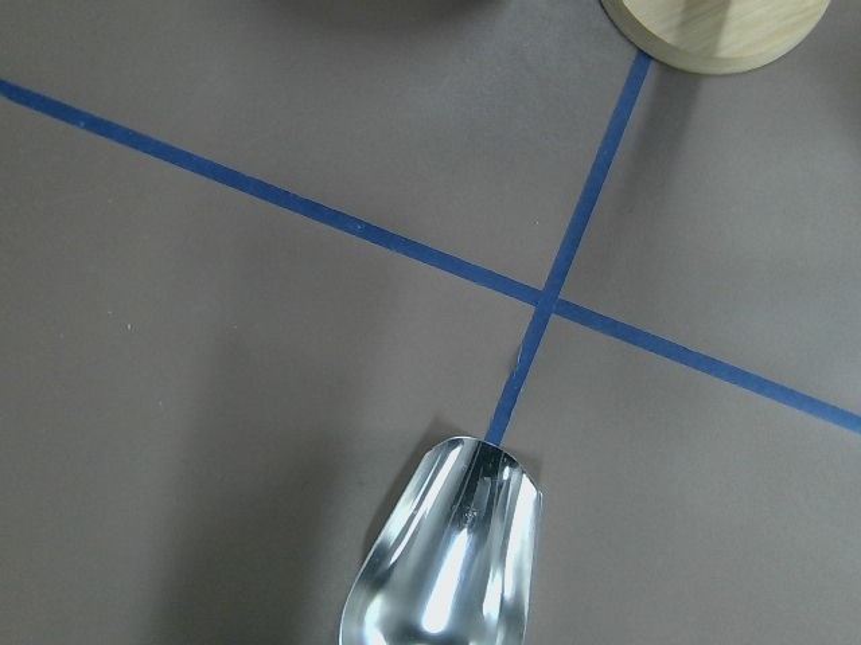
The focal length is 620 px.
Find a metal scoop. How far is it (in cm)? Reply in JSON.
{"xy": [444, 578], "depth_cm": 33.5}
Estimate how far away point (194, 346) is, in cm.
35.8
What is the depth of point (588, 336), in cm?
36.6
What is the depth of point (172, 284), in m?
0.357
